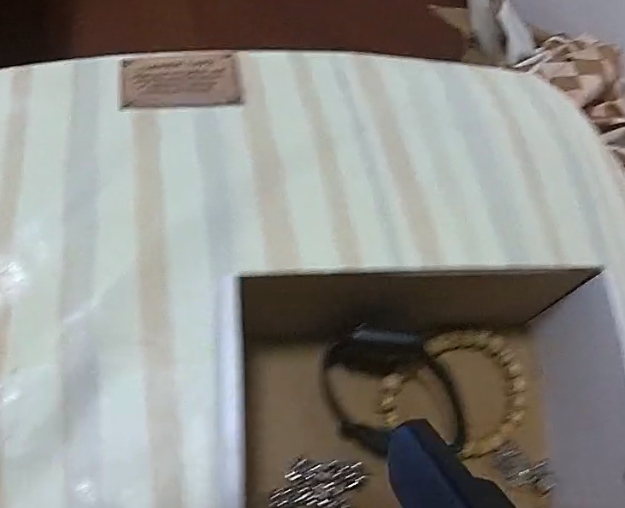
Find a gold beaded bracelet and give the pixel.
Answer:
(509, 373)

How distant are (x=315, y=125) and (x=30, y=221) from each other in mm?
174

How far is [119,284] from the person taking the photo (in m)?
0.242

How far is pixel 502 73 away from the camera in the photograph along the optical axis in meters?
0.378

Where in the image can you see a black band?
(347, 373)

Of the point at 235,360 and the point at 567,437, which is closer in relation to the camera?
the point at 235,360

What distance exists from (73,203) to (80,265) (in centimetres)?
3.7

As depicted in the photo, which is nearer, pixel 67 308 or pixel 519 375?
pixel 67 308

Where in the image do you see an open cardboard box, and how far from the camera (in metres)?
(229, 442), 0.155 metres

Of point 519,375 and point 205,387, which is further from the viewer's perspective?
point 519,375

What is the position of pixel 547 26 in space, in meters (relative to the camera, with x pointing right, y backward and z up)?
(0.558, -1.018, 0.493)

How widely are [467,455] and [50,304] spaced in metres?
0.218

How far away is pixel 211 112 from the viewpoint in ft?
0.986

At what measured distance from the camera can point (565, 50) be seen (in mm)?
732

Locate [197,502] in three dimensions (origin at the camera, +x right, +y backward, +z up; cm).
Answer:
(-4.5, -20.6, -10.8)

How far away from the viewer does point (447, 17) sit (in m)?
0.845

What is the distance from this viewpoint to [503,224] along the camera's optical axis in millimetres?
311

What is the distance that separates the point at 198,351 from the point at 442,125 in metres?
0.215

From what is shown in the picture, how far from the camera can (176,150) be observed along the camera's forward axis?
0.283 m

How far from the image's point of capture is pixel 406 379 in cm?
24.8
